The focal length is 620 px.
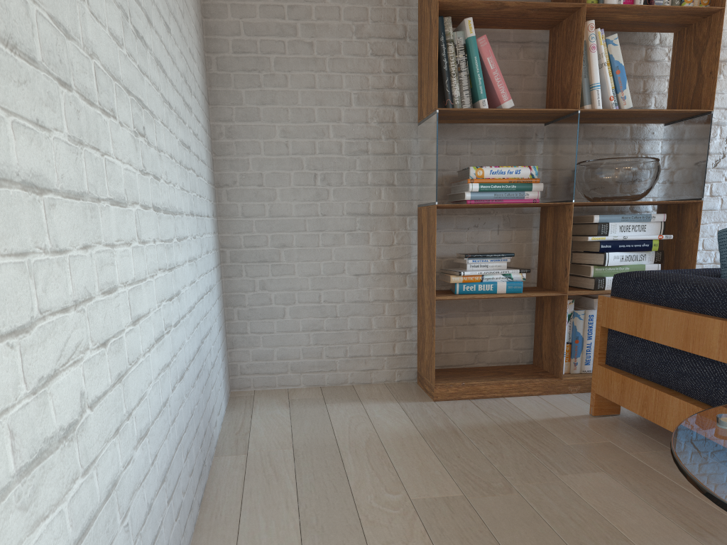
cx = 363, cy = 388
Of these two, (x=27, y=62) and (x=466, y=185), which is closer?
(x=27, y=62)

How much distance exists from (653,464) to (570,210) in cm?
132

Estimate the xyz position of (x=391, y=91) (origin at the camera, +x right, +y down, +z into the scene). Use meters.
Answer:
(0.14, -1.46, 3.04)

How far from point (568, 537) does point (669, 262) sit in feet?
7.02

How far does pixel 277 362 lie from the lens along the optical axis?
10.8ft

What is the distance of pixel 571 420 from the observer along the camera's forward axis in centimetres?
270

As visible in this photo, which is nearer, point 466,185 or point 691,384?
point 691,384

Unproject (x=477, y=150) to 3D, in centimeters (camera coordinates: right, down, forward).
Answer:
(58, -122, 317)

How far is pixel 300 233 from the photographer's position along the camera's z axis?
3.15 metres

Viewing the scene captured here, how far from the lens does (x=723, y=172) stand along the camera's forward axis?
338 centimetres

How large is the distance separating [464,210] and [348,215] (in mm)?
614

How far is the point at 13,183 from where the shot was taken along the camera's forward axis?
26.1 inches

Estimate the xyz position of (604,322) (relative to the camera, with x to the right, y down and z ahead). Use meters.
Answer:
(1.02, -0.28, 2.61)

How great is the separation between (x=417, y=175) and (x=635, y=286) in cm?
128

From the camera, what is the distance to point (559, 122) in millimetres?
2977

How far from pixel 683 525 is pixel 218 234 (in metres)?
2.38

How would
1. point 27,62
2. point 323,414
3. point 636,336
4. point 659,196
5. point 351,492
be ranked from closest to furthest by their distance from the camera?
point 27,62 → point 351,492 → point 636,336 → point 323,414 → point 659,196

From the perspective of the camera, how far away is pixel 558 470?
2.16 metres

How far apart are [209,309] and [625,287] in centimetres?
167

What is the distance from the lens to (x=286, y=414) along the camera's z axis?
287 cm

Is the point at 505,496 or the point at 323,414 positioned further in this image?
the point at 323,414

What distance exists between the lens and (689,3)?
2804 mm

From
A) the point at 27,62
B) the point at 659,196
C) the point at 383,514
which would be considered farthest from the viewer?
the point at 659,196
